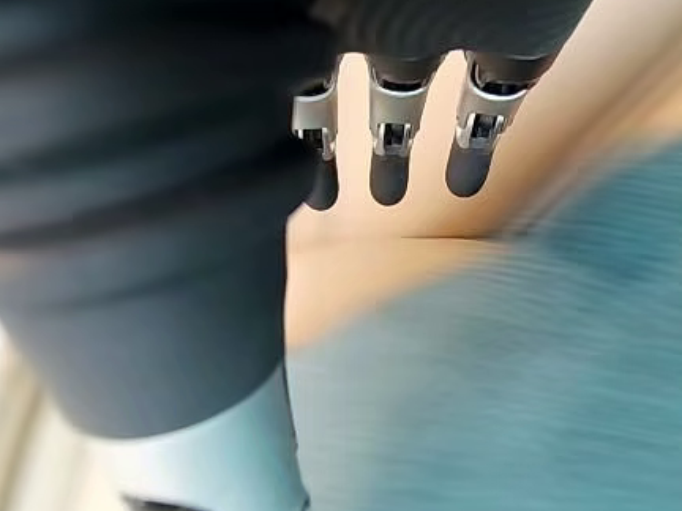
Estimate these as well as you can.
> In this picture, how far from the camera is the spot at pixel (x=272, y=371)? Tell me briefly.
Looks like 7.8 cm.
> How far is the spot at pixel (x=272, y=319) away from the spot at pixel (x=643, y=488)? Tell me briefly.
That's roughly 14.5 cm.
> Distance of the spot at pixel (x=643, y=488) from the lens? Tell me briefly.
Somewhere near 14.8 cm.
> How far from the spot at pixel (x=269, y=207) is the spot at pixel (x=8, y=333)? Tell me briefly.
Close to 3.8 cm.
